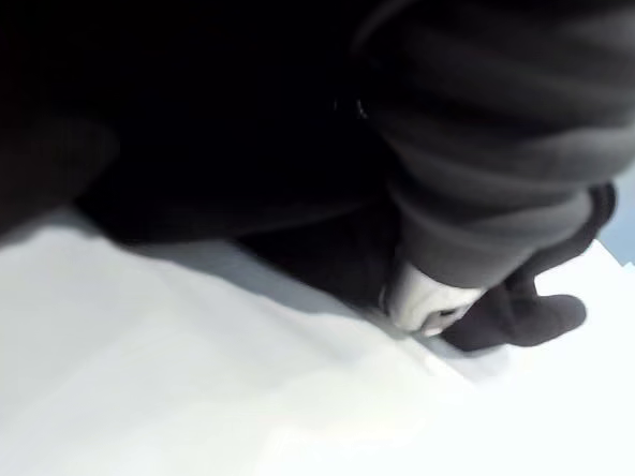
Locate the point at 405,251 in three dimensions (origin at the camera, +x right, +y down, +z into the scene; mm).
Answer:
(19, 3, 67)

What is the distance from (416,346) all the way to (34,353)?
80 mm

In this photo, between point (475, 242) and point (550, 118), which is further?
point (475, 242)

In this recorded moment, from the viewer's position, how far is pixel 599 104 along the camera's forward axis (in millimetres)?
41

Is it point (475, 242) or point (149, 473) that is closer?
point (149, 473)

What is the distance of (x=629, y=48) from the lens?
0.124ft

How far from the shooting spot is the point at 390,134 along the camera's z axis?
2.72 inches

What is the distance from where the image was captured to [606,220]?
0.077 meters

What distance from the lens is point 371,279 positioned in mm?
69

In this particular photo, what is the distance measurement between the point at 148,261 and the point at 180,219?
1.0 cm

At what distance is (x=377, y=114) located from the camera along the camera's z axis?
64 millimetres

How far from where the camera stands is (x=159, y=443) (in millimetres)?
46

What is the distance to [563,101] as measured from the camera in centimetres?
4.0

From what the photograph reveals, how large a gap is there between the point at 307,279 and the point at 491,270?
44 mm

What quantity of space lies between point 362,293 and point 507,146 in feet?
0.132

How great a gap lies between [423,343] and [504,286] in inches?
1.06

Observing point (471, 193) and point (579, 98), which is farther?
point (471, 193)

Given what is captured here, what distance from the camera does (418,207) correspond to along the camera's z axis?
0.068m

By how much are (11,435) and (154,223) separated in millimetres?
39

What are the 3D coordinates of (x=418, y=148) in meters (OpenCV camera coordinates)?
(0.021, -0.019, 0.067)

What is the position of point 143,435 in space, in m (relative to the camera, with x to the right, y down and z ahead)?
(-0.025, 0.028, 0.046)
